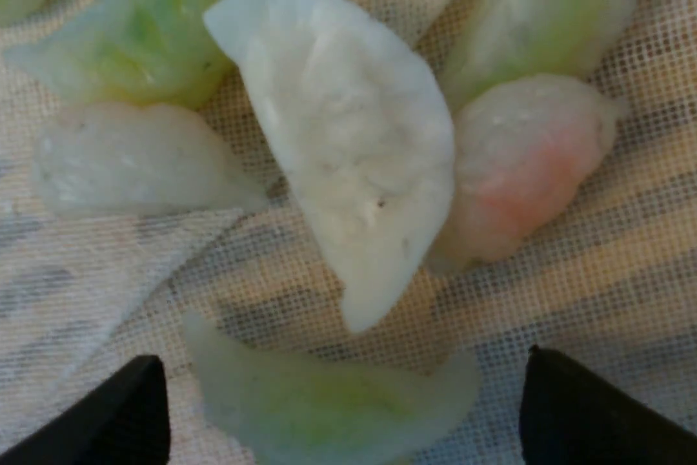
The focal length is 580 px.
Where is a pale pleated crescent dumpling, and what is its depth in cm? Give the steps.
Position in the image: (341, 86)
Opposite edges: (283, 169), (441, 95)
Size in the image = √((441 - 283)² + (169 - 95)²) = 174 px
Actual size ≈ 3.1 cm
Depth = focal length · actual size / size in the image = 580 · 3.1 / 174 = 10.3 cm
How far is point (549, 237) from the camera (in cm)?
12.3
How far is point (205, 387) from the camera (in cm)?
13.6
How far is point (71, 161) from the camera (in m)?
0.112
